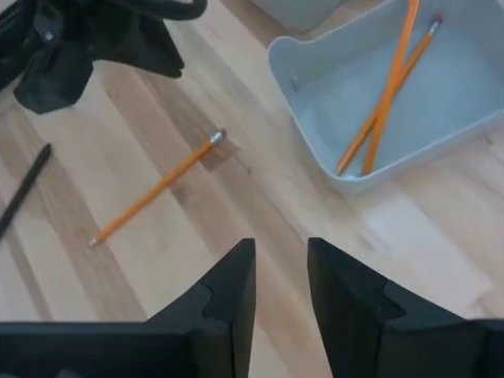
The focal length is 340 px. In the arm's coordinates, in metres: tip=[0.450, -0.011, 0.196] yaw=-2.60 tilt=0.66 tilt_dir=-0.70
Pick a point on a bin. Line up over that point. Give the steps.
Bin: at (432, 97)
Going straight down, the gripper lands at: (318, 270)
Offset right in the image ≈ 0.112 m
Offset up in the image ≈ 0.157 m
Image right, in the arm's axes = (cos(yaw), sin(yaw)) = (cos(-2.60), sin(-2.60)) = (-0.857, -0.516)
Image up, in the arm's axes = (-sin(yaw), cos(yaw)) = (0.516, -0.857)
Move = offset right × image right + offset up × image up = 0.112 × (-0.857, -0.516) + 0.157 × (0.516, -0.857) = (-0.015, -0.192) m
Goal = tip + move = (0.450, -0.011) + (-0.015, -0.192) = (0.435, -0.203) m
Distance to move = √((-0.015)² + (-0.192)²) = 0.193 m
Lined up before the move (within 0.02 m)? 0.193 ≥ 0.02, so no
